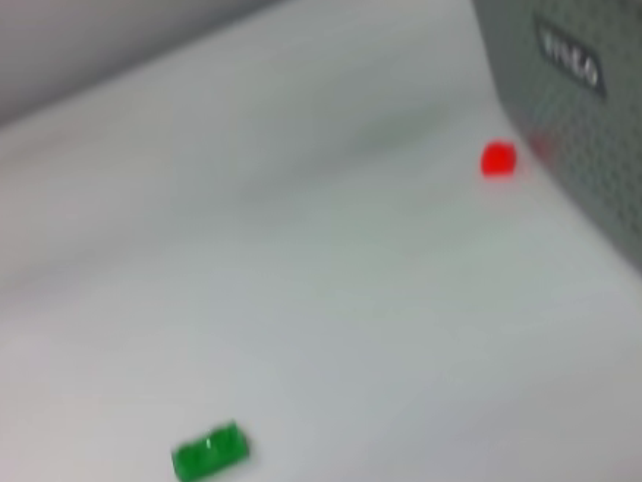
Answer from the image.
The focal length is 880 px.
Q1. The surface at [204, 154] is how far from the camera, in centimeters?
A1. Roughly 57.7 cm.

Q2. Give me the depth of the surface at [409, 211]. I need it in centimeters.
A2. Roughly 45.8 cm.

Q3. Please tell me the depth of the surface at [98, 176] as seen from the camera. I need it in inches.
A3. Roughly 23.8 in.

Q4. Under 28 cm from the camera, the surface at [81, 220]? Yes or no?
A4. No.

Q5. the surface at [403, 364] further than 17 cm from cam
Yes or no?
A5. Yes.

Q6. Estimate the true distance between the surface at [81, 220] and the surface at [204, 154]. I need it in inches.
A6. Roughly 3.5 in.

